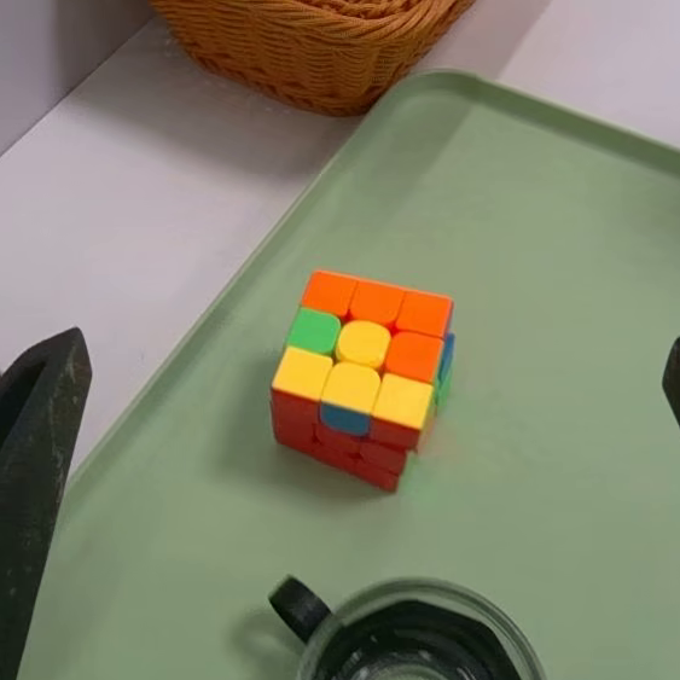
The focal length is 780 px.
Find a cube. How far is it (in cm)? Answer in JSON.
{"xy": [361, 378], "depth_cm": 27.4}
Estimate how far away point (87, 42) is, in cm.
44.4
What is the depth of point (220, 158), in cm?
41.8
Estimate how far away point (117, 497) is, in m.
0.315
